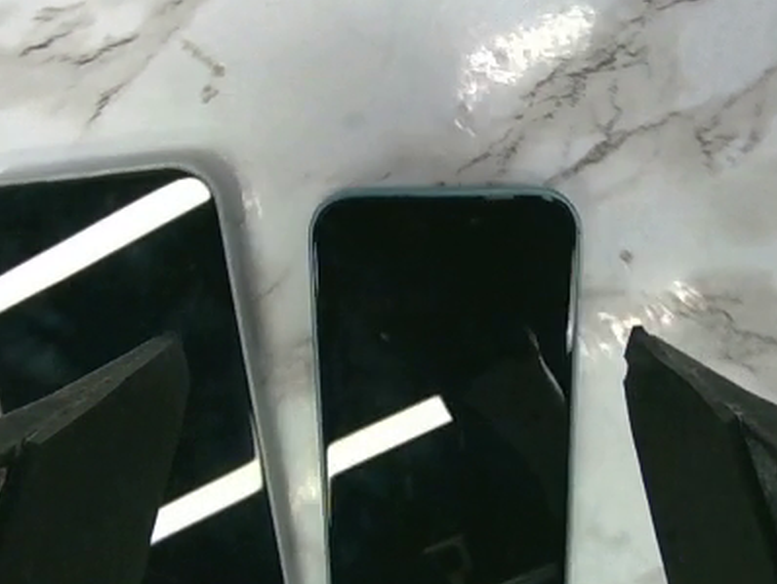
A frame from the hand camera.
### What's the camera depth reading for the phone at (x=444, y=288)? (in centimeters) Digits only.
20.3

